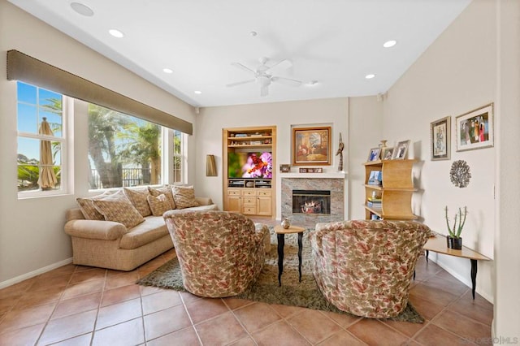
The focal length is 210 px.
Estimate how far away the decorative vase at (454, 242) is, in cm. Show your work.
Edge pixels: (446, 242), (462, 242)
Physical size ~ 15.9 cm
Size in the image = 462 - 446 = 16 px
Distance from the camera = focal length * physical size / size in the image = 210 * 15.9 / 16 = 208.7 cm
